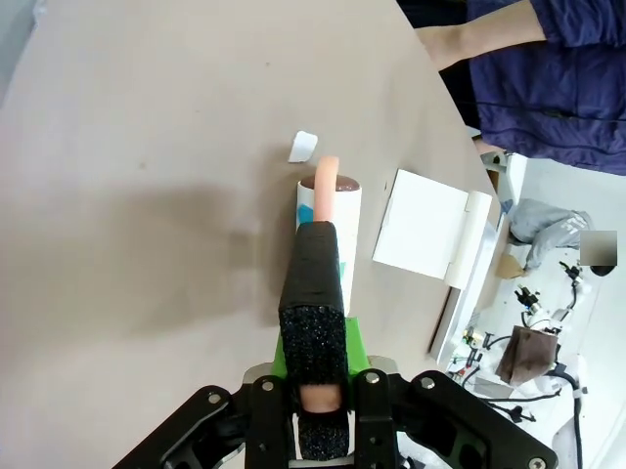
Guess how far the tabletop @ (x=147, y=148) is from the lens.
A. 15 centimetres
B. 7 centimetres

A

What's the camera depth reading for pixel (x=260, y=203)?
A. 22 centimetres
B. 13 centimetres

A

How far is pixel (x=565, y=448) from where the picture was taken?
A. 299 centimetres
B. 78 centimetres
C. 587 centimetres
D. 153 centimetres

B

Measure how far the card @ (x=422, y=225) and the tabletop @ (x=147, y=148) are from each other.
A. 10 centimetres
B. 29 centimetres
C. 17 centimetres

B

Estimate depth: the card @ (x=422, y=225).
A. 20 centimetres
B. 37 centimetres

B

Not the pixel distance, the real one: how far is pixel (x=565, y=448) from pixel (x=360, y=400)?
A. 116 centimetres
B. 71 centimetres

A

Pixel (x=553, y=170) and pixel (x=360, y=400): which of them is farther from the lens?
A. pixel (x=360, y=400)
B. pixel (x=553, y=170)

B

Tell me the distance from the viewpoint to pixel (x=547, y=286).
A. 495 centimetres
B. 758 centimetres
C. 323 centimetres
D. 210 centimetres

C

